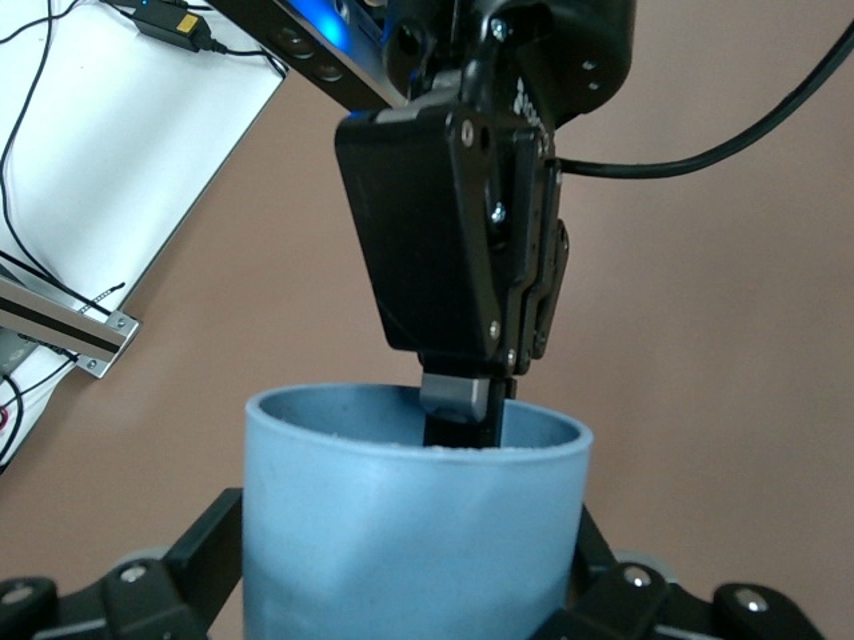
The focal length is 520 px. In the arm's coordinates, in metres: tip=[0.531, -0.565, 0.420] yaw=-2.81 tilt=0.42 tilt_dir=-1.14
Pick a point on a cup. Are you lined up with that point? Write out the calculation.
Cup: at (380, 536)
Where the gripper would land: (398, 521)
Gap right in the image ~ 0.005 m, ignoring height (the point only appears left of the landing spot because of the viewpoint)
Gap up in the image ~ -0.002 m
Image right, in the arm's axes = (cos(yaw), sin(yaw)) = (cos(-2.81), sin(-2.81)) = (-0.946, -0.326)
Image up, in the arm's axes = (-sin(yaw), cos(yaw)) = (0.326, -0.946)
Move = gap right * image right + gap up * image up = 0.005 * (-0.946, -0.326) + (-0.002) * (0.326, -0.946) = (-0.005, 0.000) m
New position = tip + move = (0.531, -0.565) + (-0.005, 0.000) = (0.526, -0.565) m
Distance to move = sqrt((-0.005)**2 + 0.000**2) = 0.005 m
Lined up (within 0.02 m)? 0.005 < 0.02, so yes
